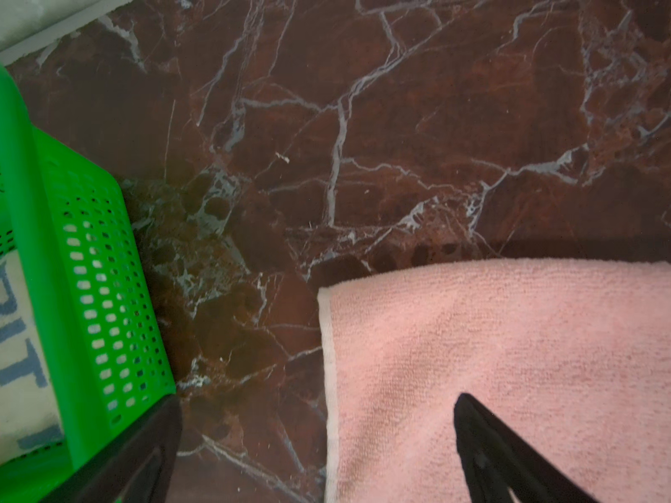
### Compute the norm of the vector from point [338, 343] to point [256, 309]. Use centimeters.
6.4 centimeters

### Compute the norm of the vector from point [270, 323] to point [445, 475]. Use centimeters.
14.0 centimeters

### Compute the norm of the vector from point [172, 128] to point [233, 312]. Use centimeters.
14.0 centimeters

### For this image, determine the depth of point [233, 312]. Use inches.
Depth: 7.9 inches.

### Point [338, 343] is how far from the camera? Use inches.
Somewhere near 6.9 inches.

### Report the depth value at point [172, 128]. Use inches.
8.2 inches, roughly.

